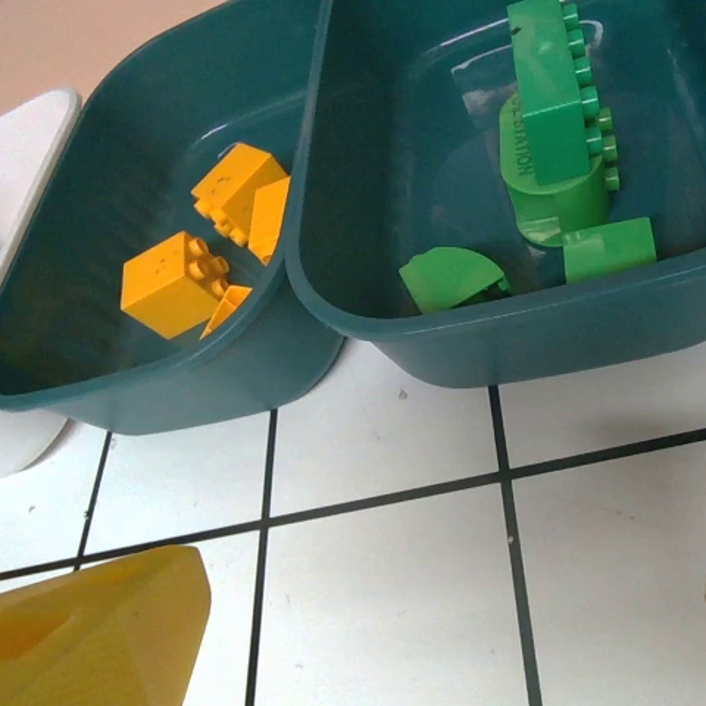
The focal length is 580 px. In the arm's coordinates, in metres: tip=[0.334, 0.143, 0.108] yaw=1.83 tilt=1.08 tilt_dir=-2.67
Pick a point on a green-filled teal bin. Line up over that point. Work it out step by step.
Green-filled teal bin: at (558, 346)
Going straight down, the gripper lands at: (578, 645)
Gap right in the picture ≈ 0.013 m, after correcting for the viewing angle (in raw pixels, the point is left of the landing spot)
Gap up in the picture ≈ 0.078 m
Picture right, in the arm's axes = (cos(yaw), sin(yaw)) = (cos(1.83), sin(1.83)) = (-0.256, 0.967)
Picture up, in the arm's axes = (-sin(yaw), cos(yaw)) = (-0.967, -0.256)
Move = gap right × picture right + gap up × picture up = 0.013 × (-0.256, 0.967) + 0.078 × (-0.967, -0.256) = (-0.079, -0.007) m
Target = tip + move = (0.334, 0.143) + (-0.079, -0.007) = (0.255, 0.136) m
Length of the move = √((-0.079)² + (-0.007)²) = 0.079 m
Lined up before the move (within 0.02 m)? 0.079 ≥ 0.02, so no
